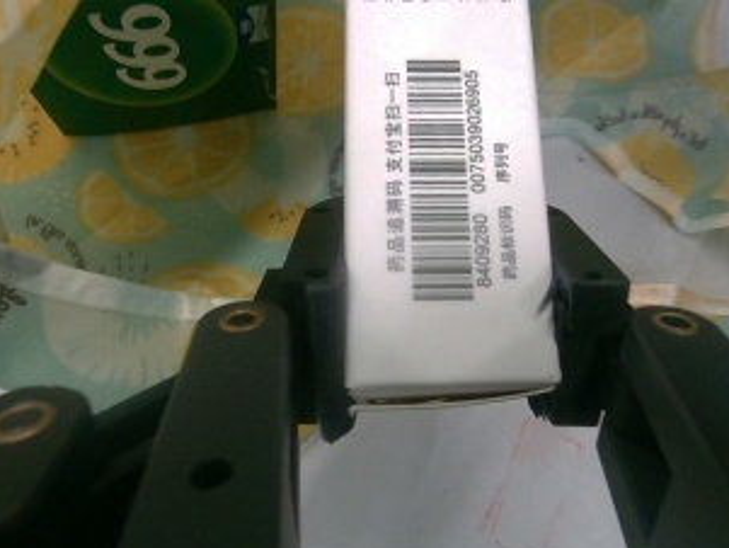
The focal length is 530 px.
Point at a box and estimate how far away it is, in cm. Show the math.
Location: (444, 183)
Edge pixels: (345, 202), (543, 195)
Size in the image = sqrt((543 - 345)^2 + (202 - 195)^2) = 198 px
Real size: about 3.5 cm
Depth = focal length * real size / size in the image = 530 * 3.5 / 198 = 9.4 cm
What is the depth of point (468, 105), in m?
0.098
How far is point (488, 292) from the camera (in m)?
0.087
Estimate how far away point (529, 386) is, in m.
0.084
